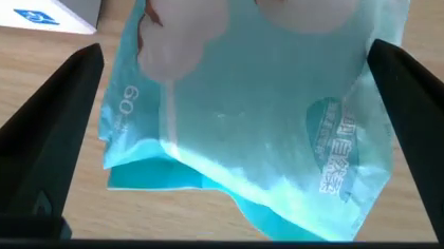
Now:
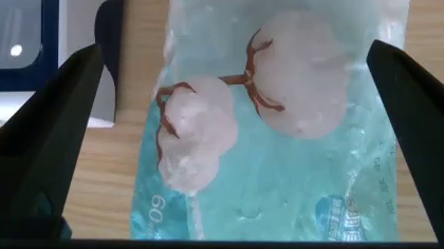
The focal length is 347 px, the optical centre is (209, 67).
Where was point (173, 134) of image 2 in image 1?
[157, 22]
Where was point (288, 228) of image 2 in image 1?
[271, 132]
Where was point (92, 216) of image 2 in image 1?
hidden
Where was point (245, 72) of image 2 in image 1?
out of view
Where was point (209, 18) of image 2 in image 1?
out of view
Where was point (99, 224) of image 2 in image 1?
hidden
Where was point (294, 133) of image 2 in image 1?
[294, 25]
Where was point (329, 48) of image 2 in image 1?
out of view
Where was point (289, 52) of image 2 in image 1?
out of view
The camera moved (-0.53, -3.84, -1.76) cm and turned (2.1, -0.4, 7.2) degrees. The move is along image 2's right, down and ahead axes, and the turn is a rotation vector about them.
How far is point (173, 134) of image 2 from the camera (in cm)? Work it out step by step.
Match in image 1: (157, 22)
Lens distortion: small
With the camera's turn undone = (157, 22) rotated by (-2.1, 0.4, -7.2) degrees = (155, 42)
Shift in y = 42 - 134 = -92 px
Pixels from centre = 42 - 67 = -25 px
Depth = (focal length * move down - pixels from centre * move ahead) / shift = (347 * (-3.84) - (-25) * (-1.76)) / (-92) = (-1332.48 - 44) / (-92) = -1376.48 / (-92) = 15.0 cm
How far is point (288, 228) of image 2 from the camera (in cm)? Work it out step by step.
Match in image 1: (271, 132)
Lens distortion: small
With the camera's turn undone = (271, 132) rotated by (-2.1, 0.4, -7.2) degrees = (282, 137)
Shift in y = 137 - 228 = -91 px
Pixels from centre = 137 - 67 = 70 px
Depth = (focal length * move down - pixels from centre * move ahead) / shift = (347 * (-3.84) - 70 * (-1.76)) / (-91) = (-1332.48 - (-123.2)) / (-91) = -1209.28 / (-91) = 13.3 cm
